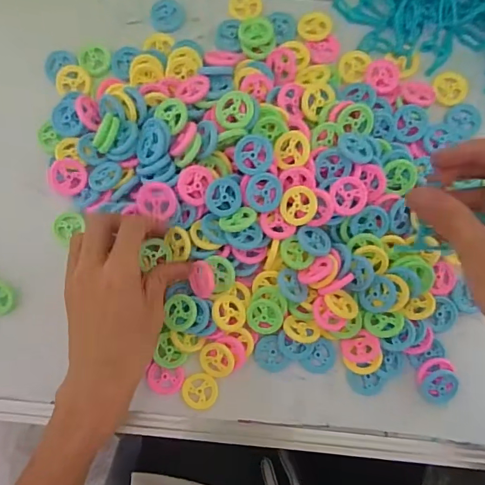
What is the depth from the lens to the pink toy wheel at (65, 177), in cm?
35.6
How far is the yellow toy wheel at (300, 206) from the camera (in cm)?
33.3
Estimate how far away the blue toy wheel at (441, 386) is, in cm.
34.3
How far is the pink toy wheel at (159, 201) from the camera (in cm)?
32.8
